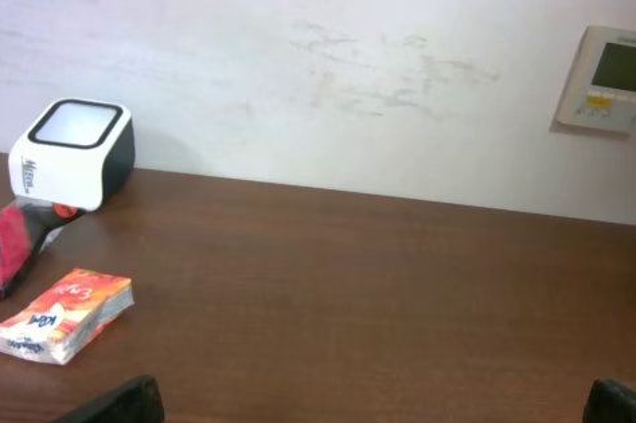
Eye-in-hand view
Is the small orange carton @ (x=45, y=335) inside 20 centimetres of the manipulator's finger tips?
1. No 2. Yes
1
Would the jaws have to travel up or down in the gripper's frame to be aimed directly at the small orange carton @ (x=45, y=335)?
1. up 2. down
2
